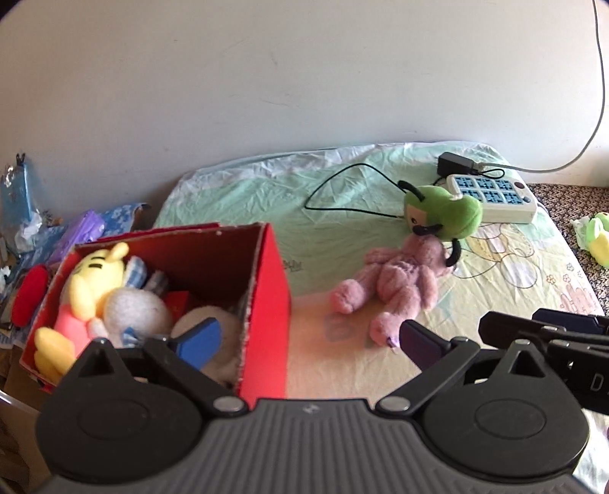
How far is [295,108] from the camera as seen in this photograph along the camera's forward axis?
0.53 metres

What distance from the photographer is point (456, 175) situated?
17.29 inches

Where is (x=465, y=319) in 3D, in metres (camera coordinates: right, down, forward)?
(0.181, 0.080, 0.299)

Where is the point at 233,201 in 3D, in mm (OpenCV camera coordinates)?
(-150, -97, 507)

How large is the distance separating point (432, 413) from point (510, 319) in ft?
0.29

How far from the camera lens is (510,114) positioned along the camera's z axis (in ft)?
1.64

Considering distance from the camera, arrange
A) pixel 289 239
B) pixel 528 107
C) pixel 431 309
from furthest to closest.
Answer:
pixel 528 107 > pixel 289 239 > pixel 431 309

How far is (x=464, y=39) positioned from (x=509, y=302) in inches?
20.15

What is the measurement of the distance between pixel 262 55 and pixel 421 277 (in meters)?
0.48

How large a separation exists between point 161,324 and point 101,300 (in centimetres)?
7.2

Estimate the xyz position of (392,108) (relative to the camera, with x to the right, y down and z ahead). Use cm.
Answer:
(16.5, -30.6, 52.5)

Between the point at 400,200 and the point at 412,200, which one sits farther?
the point at 400,200

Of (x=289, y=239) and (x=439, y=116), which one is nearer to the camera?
(x=289, y=239)

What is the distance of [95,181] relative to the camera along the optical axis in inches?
23.77

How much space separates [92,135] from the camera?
0.51 m

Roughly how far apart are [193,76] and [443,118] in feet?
1.78

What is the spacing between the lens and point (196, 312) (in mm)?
229

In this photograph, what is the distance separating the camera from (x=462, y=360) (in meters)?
0.08

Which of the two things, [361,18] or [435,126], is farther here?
[435,126]

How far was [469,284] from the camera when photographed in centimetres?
33.1

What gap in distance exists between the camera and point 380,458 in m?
0.04

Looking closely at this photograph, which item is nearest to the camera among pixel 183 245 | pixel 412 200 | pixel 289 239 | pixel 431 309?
pixel 183 245

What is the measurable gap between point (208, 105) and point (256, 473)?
62.2cm
